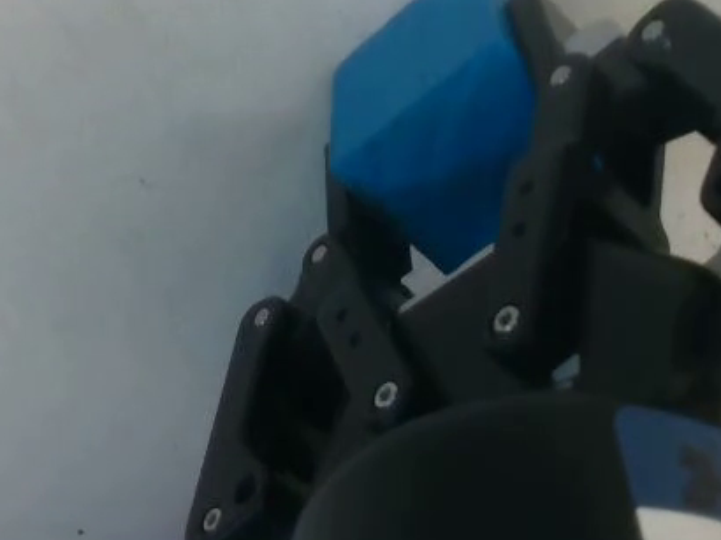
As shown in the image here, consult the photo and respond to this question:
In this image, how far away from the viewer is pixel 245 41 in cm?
27.5

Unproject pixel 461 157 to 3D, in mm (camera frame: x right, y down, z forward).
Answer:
(22, -24, 232)

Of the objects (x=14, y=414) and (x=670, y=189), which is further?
(x=14, y=414)

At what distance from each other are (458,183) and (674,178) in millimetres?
90

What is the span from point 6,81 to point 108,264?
63 mm

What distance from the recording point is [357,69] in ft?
0.86

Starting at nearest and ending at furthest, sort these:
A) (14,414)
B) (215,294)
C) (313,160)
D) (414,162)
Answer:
(414,162) → (313,160) → (215,294) → (14,414)

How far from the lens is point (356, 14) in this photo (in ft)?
0.89

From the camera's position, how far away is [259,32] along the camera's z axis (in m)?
0.27

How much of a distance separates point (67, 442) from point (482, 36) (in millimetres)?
216

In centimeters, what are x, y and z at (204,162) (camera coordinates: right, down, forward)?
(-4.4, -3.0, 29.6)

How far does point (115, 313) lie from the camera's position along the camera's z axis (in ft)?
1.08

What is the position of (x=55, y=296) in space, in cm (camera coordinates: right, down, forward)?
(-9.4, 0.8, 32.5)

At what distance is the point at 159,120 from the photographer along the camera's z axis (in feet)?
0.95

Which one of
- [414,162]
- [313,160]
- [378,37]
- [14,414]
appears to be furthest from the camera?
[14,414]

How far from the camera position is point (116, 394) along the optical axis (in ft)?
1.14

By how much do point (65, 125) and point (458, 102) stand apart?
121 mm

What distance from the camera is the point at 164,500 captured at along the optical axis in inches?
14.89

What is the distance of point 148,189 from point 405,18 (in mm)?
92

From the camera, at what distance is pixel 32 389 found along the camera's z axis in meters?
0.35

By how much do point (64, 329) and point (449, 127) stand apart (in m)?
0.16

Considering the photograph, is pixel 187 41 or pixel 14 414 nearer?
pixel 187 41
